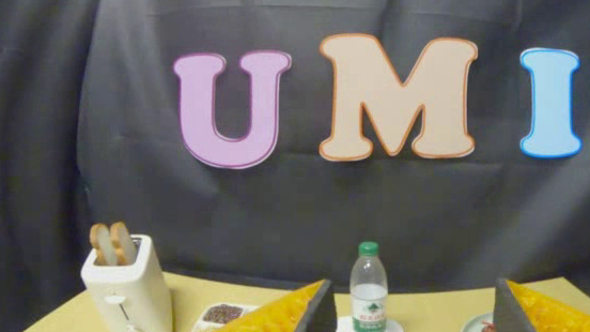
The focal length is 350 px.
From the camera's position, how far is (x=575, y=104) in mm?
630

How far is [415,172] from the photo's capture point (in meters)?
0.736

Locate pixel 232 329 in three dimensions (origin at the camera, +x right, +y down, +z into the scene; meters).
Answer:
(-0.027, 0.063, 0.109)

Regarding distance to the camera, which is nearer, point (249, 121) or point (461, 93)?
point (461, 93)

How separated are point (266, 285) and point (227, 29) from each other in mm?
713

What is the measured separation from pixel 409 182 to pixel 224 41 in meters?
0.591

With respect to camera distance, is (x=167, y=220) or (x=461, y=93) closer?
(x=461, y=93)

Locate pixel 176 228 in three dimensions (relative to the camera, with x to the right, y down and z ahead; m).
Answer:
(-0.321, 0.182, 0.874)

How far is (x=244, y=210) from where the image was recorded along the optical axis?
83.0cm

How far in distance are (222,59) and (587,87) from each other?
3.005ft

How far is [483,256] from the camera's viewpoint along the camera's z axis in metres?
0.705

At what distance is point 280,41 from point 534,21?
2.095ft

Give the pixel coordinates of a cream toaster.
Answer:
(126,289)

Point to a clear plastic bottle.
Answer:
(368, 292)

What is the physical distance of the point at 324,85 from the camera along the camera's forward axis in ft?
2.522

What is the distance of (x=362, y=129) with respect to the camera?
29.97 inches

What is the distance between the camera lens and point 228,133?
0.825m

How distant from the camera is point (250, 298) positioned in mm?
712

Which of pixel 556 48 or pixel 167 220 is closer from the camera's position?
pixel 556 48
